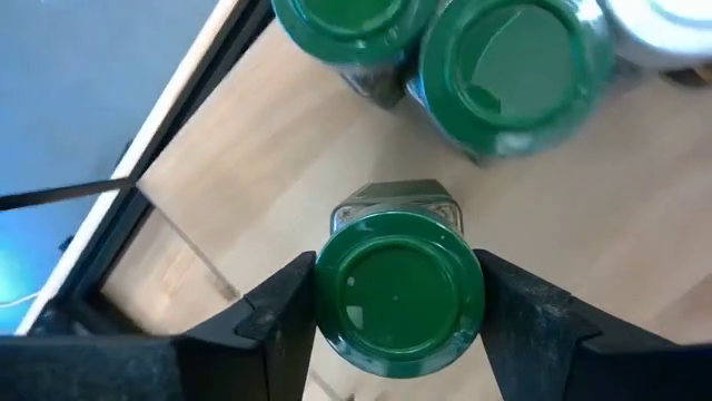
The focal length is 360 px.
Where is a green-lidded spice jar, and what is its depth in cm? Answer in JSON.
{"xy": [396, 227], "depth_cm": 8.4}
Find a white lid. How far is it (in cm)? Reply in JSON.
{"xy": [668, 27], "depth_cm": 8.0}
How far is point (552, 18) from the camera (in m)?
0.079
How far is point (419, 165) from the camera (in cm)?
19.8
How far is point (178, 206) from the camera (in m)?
0.226
